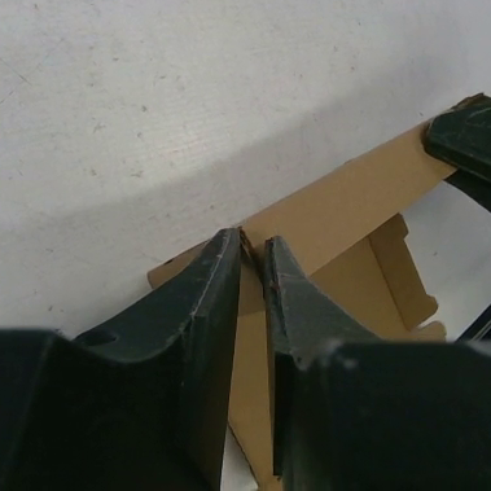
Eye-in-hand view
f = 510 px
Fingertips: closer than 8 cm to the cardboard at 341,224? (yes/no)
yes
